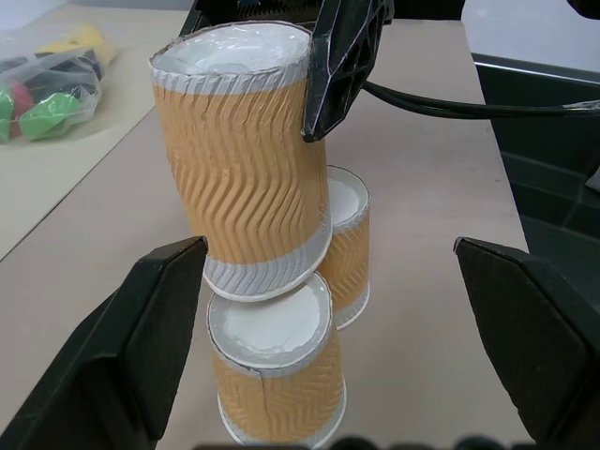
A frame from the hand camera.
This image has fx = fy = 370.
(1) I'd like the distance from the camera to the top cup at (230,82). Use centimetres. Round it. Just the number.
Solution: 10
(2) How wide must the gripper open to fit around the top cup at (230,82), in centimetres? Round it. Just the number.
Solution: 5
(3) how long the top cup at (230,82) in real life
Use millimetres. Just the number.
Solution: 101
